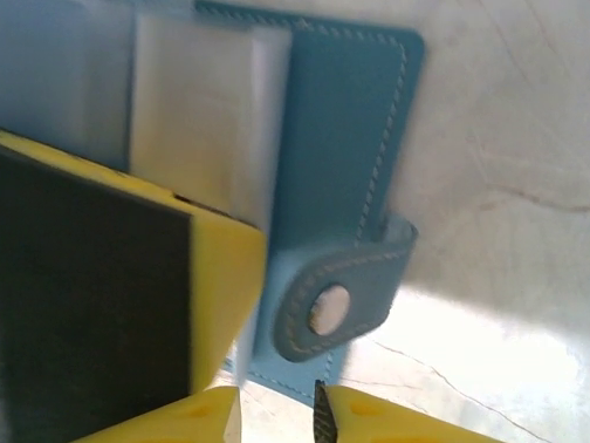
Input: Of the two, the spot at [127, 386] and the spot at [378, 144], which one is farther back?
Output: spot at [378, 144]
Input: Of the two, the spot at [55, 396] and the spot at [306, 406], which one is farther back?
Output: spot at [306, 406]
Input: Of the two, the spot at [135, 58] and the spot at [453, 437], which one is farther back?
Output: spot at [135, 58]
Input: Quick one: depth of the spot at [96, 283]? (Unit: inches) Number only.
Output: 2.7
Input: Find the distance between the spot at [453, 437] and the spot at [135, 58]. (Unit: inches) Number only.
Output: 4.6
Input: Not the pixel distance, the real one: how far is the spot at [378, 144] from the spot at [96, 283]? (Unit: inches) Number only.
Output: 2.8
Input: Could you tell me how far apart the spot at [306, 406] and the spot at [55, 396] really are? (Unit: inches) Number only.
Output: 3.5
